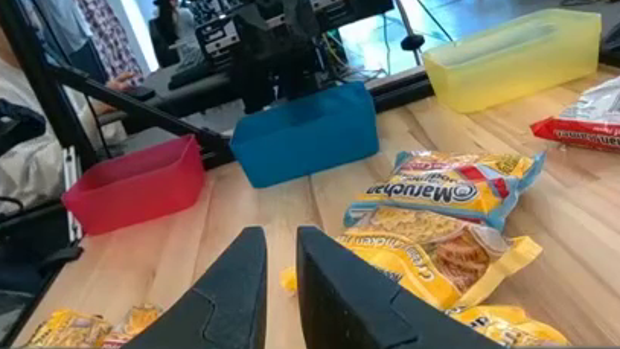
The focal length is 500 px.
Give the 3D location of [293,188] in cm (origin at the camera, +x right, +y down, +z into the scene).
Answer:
(-2.3, 1.6, 61.2)

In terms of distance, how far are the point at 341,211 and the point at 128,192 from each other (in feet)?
0.955

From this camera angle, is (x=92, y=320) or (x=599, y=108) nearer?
(x=92, y=320)

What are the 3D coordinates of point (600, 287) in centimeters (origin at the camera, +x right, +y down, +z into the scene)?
(17.9, 7.0, 33.8)

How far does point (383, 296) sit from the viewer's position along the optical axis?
0.248 ft

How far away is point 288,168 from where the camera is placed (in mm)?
624

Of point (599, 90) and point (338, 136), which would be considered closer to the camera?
point (599, 90)

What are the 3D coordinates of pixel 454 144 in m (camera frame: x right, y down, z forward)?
(0.161, -0.035, 0.589)

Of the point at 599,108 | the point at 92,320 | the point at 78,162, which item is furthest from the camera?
the point at 78,162

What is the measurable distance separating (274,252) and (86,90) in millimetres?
430

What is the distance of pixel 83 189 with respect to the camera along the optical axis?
0.691 metres

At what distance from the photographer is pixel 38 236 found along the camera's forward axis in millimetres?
790

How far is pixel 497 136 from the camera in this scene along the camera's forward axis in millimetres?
572

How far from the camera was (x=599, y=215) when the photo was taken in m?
0.402

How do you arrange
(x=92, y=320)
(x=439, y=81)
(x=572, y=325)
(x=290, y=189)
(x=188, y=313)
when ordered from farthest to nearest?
(x=439, y=81), (x=290, y=189), (x=92, y=320), (x=572, y=325), (x=188, y=313)

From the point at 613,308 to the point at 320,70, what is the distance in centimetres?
49.4

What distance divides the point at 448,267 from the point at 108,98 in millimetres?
582

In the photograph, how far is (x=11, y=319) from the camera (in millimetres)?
540

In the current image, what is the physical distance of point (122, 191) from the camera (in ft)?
2.060

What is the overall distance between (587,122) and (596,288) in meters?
0.194

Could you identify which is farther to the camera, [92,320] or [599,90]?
[599,90]

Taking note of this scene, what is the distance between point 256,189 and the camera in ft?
2.100

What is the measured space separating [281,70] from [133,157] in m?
0.265
